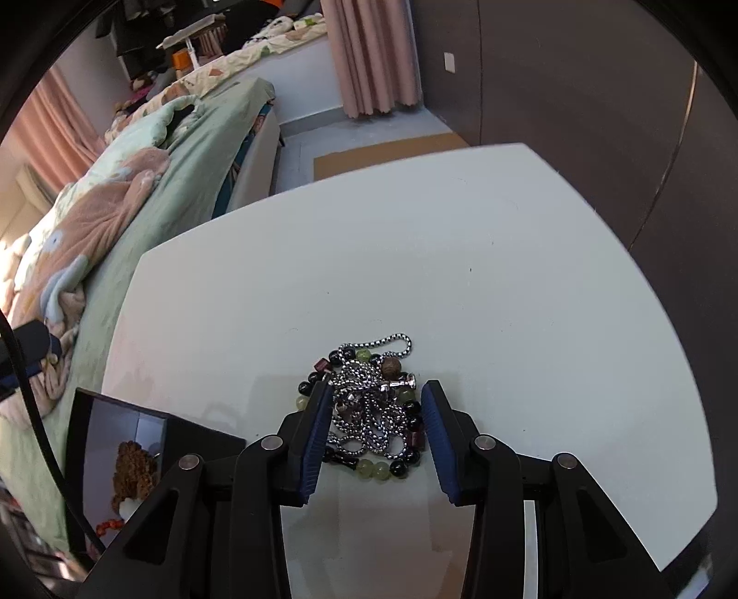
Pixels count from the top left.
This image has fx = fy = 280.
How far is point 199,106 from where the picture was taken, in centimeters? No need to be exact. About 61 cm.
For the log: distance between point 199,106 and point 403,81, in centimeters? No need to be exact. About 102 cm.
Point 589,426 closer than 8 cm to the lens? No.
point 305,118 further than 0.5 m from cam Yes.
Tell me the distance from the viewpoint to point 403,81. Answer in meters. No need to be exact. The camera is 1.09 m from point 403,81.
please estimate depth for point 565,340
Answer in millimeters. Somewhere near 125 mm.
